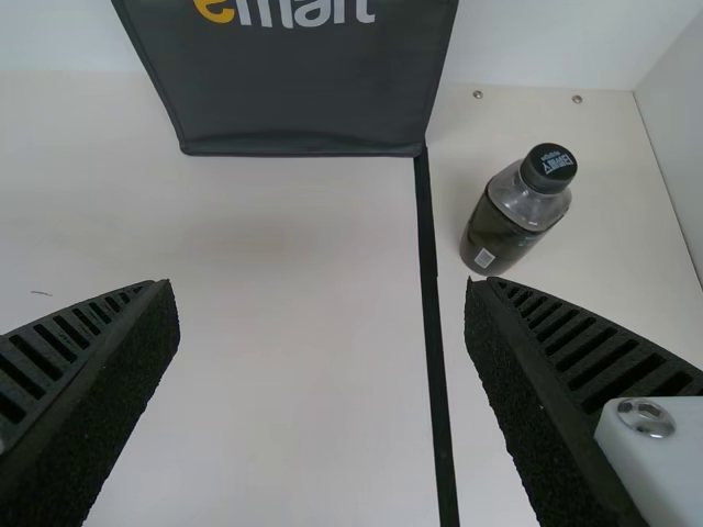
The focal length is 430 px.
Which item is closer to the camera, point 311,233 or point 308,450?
point 308,450

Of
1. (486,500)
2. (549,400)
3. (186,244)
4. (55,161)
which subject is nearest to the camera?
(549,400)

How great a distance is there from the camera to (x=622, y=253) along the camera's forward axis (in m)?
0.496

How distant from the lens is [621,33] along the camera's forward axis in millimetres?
529

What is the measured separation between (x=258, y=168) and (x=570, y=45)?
1.393 feet

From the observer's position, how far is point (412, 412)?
41.0cm

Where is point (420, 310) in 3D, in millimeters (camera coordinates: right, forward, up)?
(71, 455, -50)

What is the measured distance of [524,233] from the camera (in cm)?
37.3

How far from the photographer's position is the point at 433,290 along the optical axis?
0.465 metres

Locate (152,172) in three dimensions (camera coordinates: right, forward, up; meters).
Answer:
(-0.239, 0.512, 0.108)

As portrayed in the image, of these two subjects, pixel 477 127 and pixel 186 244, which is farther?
pixel 477 127

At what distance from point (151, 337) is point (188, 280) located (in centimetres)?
37.7

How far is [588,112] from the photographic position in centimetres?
58.7

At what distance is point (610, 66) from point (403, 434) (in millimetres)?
545

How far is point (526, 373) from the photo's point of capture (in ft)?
0.258

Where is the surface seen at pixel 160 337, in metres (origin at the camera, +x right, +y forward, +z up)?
(-0.048, 0.107, -0.019)

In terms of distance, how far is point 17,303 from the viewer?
437 mm

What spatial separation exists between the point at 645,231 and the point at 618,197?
0.169 feet

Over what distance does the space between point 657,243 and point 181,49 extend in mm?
556

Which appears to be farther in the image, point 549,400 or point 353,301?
point 353,301

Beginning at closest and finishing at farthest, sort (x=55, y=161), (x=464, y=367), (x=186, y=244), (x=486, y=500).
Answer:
1. (x=486, y=500)
2. (x=464, y=367)
3. (x=186, y=244)
4. (x=55, y=161)

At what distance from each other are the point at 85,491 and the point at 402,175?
48.9 cm

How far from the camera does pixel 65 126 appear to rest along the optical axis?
1.755 ft
